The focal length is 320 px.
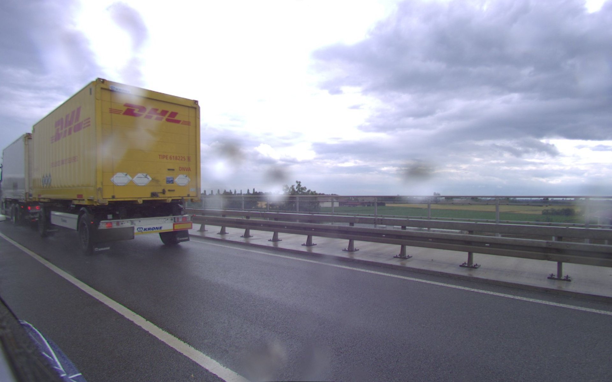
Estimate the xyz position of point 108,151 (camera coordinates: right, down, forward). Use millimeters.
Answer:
(-3874, -756, 6394)

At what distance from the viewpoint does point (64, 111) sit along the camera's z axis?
873 cm

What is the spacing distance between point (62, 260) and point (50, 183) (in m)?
3.79

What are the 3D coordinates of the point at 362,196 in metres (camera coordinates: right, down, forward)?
(2.16, 0.23, 11.16)

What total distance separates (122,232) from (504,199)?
9.00m

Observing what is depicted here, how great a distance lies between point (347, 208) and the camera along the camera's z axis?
58.0ft

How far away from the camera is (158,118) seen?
5.95m

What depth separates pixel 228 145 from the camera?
725cm

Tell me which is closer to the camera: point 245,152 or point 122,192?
point 122,192

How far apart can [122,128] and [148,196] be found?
4.34 ft

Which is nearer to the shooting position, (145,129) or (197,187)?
(145,129)

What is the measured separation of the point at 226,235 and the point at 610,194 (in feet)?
28.5

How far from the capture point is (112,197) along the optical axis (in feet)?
20.5

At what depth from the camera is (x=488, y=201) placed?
863cm

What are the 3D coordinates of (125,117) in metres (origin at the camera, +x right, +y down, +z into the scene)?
(-3.17, -1.27, 5.73)

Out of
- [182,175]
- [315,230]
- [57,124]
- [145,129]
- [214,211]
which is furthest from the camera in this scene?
[57,124]

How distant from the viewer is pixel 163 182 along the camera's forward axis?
6049 millimetres

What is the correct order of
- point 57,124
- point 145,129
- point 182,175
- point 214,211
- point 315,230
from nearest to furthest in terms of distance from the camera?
1. point 145,129
2. point 182,175
3. point 214,211
4. point 315,230
5. point 57,124

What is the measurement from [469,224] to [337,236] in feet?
9.36

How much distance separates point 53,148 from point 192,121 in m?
6.00

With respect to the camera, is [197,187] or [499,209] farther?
[499,209]

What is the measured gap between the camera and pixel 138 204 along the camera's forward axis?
5.82 meters

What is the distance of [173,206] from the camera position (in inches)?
260
